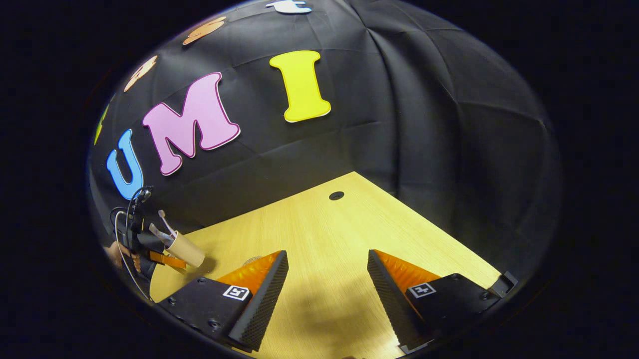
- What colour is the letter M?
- The letter M is pinkish purple.
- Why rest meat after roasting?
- Resting lets the juices settle back through the meat so it stays moist when carved.
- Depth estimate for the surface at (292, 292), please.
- Approximately 242 mm.
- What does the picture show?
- A fisheye view of a two-fingered gripper over a light wooden table, with colourful letters on a black cloth backdrop behind it.
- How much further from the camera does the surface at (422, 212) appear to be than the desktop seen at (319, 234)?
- Approximately 189 mm.
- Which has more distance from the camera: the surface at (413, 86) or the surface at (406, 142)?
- The surface at (406, 142).
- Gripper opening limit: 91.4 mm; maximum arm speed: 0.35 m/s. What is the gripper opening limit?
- 91.4 mm
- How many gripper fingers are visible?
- Two fingers.
